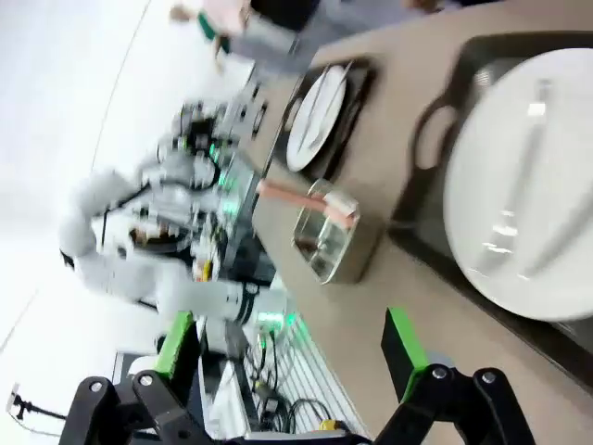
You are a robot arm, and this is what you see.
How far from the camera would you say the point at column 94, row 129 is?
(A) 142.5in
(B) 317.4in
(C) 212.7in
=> A
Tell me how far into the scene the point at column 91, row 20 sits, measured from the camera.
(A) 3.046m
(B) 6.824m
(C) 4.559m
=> A
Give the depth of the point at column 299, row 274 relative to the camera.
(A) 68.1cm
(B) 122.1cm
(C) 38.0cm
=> A
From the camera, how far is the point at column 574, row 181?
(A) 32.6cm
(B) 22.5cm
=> B
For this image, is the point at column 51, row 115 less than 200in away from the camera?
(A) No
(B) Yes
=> B
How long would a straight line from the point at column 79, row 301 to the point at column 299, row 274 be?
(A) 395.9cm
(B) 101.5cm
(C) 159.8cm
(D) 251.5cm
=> A
